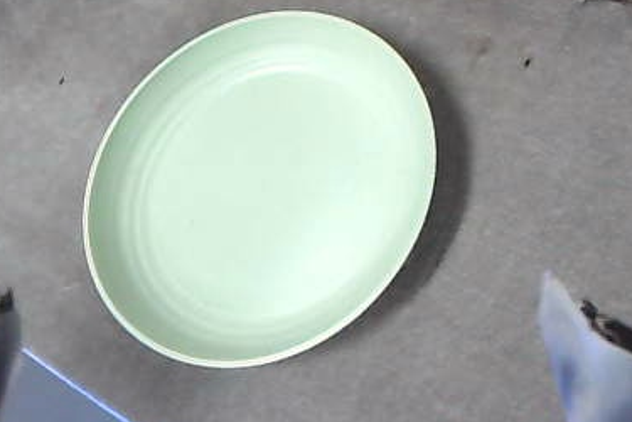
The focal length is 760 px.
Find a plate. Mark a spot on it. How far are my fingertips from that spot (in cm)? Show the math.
Where the fingertips would meet: at (287, 309), depth: about 13.4 cm
Plate: at (262, 184), depth: about 40.9 cm
Ahead = object depth - fingertip depth = 40.9 - 13.4 = 27.5 cm
Right of the fingertips: about -1.4 cm
Down from the fingertips: about -1.4 cm
Distance = sqrt(ahead^2 + right^2 + down^2) = sqrt(27.5^2 + (-1.4)^2 + (-1.4)^2) = 27.6 cm
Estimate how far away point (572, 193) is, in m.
0.355
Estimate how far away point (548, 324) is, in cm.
13.4
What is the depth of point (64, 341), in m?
0.426
